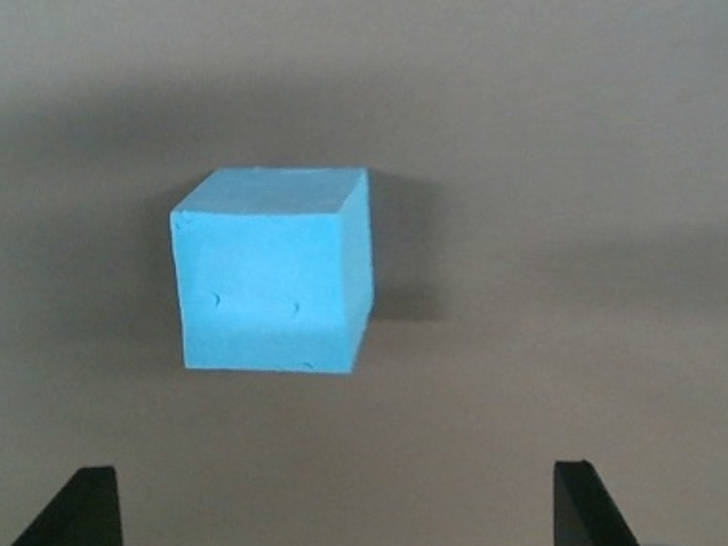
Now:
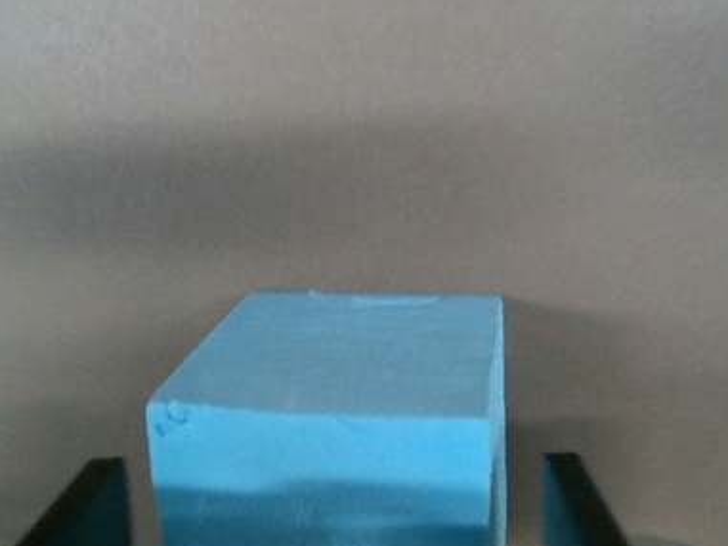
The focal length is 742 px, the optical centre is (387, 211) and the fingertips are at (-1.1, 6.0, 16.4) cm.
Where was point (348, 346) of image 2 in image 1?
[275, 190]
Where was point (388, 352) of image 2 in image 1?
[296, 192]
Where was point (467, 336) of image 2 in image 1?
[341, 185]
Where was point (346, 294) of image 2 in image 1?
[276, 168]
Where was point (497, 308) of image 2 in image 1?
[362, 173]
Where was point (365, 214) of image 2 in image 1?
[287, 124]
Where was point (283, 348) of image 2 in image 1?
[239, 191]
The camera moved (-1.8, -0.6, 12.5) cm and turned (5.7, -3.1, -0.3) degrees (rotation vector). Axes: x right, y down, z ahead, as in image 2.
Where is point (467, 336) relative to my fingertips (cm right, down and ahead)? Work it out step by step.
Match in image 1: (341, 185)
Lens distortion: small
Without the rotation = (341, 185) rotated by (-5.7, 3.1, 0.3) degrees = (381, 259)
Disparity in x = 381 - 467 = -86 px
Pixels from centre = 381 - 387 = -6 px
Depth = (focal length × move right - pixels from centre × move ahead) / disparity = (742 × (-1.8) - (-6) × 12.5) / (-86) = (-1335.6 - (-75)) / (-86) = -1260.6 / (-86) = 14.7 cm
Right of the camera = (x - centre x) × depth / focal length = (467 - 387) × 14.7 / 742 = 1.6 cm
Down from the camera = (y - centre y) × depth / focal length = (336 - 211) × 14.7 / 742 = 2.5 cm
Offset = (right, down, depth) - fingertips = (1.6, 2.5, 14.7) - (-1.1, 6.0, 16.4) = (2.7, -3.5, -1.7) cm
If I closed now, would that point be between the fingertips? no
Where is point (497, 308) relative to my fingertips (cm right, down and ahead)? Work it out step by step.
Match in image 1: (362, 173)
Lens distortion: small
Without the rotation = (362, 173) rotated by (-5.7, 3.1, 0.3) degrees = (402, 247)
Disparity in x = 402 - 497 = -95 px
Pixels from centre = 402 - 387 = 15 px
Depth = (focal length × move right - pixels from centre × move ahead) / disparity = (742 × (-1.8) - 15 × 12.5) / (-95) = (-1335.6 - 187.5) / (-95) = -1523.1 / (-95) = 16.0 cm
Right of the camera = (x - centre x) × depth / focal length = (497 - 387) × 16.0 / 742 = 2.4 cm
Down from the camera = (y - centre y) × depth / focal length = (308 - 211) × 16.0 / 742 = 2.1 cm
Offset = (right, down, depth) - fingertips = (2.4, 2.1, 16.0) - (-1.1, 6.0, 16.4) = (3.5, -3.9, -0.4) cm
If I closed now, would that point be between the fingertips? no
